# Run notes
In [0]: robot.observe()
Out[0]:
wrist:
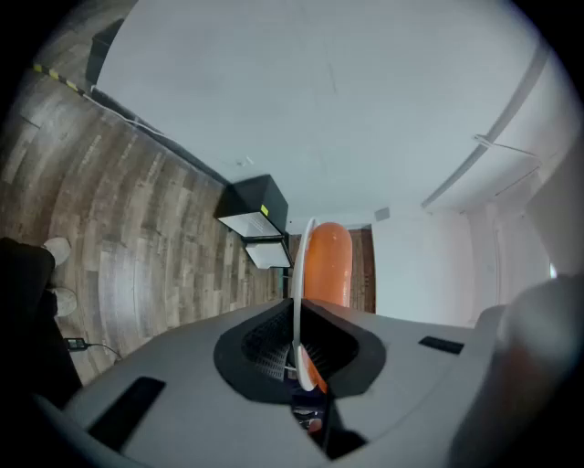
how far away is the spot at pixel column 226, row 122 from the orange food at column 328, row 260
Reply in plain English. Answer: A string stretched from the orange food at column 328, row 260 to the spot at pixel column 226, row 122 would measure 82.6 centimeters.
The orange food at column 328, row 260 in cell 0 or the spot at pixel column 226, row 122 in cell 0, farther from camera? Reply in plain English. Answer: Seen from the camera, of the orange food at column 328, row 260 in cell 0 and the spot at pixel column 226, row 122 in cell 0 the further one is the spot at pixel column 226, row 122 in cell 0.
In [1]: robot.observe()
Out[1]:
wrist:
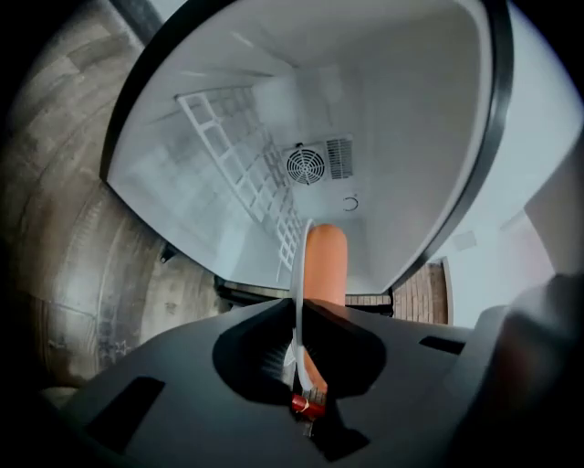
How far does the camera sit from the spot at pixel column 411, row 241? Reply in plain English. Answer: The spot at pixel column 411, row 241 appears at a camera distance of 14.0 centimeters.
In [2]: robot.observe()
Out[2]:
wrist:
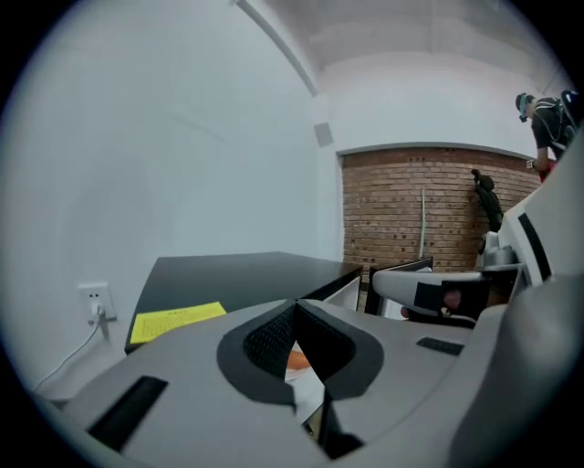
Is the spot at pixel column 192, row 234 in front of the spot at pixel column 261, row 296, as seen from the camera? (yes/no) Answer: no
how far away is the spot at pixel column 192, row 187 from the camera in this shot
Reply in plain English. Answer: Relative to the camera, the spot at pixel column 192, row 187 sits at a depth of 34.9 centimeters.
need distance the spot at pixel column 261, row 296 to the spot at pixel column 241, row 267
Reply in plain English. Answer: Measured in 3D, the distance from the spot at pixel column 261, row 296 to the spot at pixel column 241, row 267 is 15.0 centimeters.
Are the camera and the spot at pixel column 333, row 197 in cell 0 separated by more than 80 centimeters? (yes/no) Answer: yes
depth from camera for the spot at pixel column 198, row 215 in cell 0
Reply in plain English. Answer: The z-distance from the camera to the spot at pixel column 198, row 215 in cell 0 is 90.5 centimeters.
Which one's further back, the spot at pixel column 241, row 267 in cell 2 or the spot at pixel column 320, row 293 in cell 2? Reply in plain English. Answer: Comparing how far the spot at pixel column 241, row 267 in cell 2 and the spot at pixel column 320, row 293 in cell 2 are from the camera, the farther is the spot at pixel column 241, row 267 in cell 2.
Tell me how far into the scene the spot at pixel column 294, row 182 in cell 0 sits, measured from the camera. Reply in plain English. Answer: Looking through the camera, the spot at pixel column 294, row 182 in cell 0 is about 113.1 centimeters away.
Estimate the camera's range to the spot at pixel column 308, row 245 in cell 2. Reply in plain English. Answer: The spot at pixel column 308, row 245 in cell 2 lies at roughly 104.8 centimeters from the camera.
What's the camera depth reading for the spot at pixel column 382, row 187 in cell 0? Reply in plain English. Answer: The camera sees the spot at pixel column 382, row 187 in cell 0 at a depth of 115.5 centimeters.
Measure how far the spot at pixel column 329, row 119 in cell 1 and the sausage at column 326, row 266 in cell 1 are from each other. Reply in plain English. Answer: Taking depth into account, the spot at pixel column 329, row 119 in cell 1 and the sausage at column 326, row 266 in cell 1 are 24.5 centimeters apart.
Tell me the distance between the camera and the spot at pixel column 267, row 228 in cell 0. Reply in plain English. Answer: The estimated depth of the spot at pixel column 267, row 228 in cell 0 from the camera is 120.7 centimeters.
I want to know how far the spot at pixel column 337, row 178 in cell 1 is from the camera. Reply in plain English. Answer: Looking through the camera, the spot at pixel column 337, row 178 in cell 1 is about 29.0 centimeters away.
